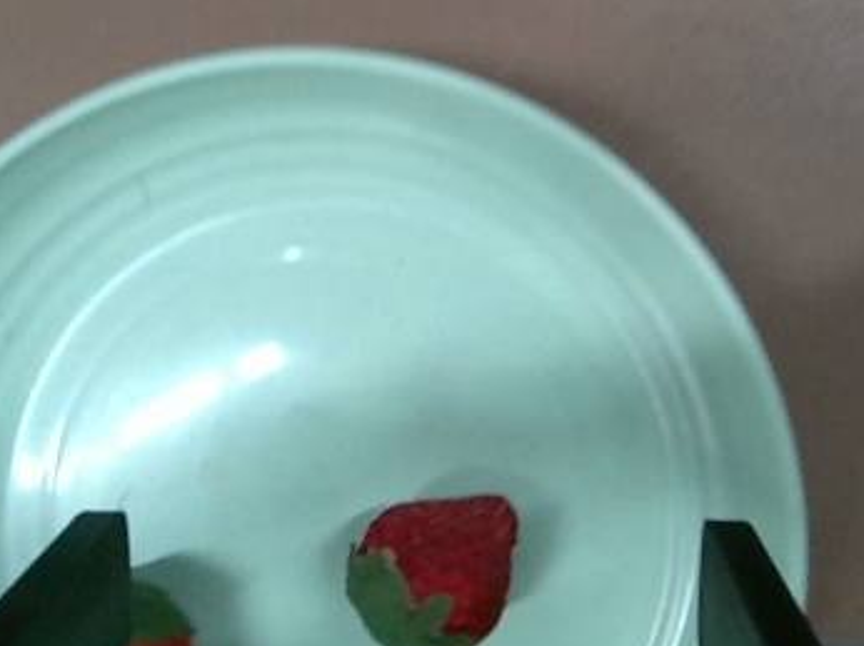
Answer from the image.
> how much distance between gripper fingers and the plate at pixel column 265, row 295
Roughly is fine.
7 cm
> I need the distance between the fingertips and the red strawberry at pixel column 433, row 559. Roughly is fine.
2 cm
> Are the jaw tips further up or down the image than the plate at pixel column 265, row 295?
down
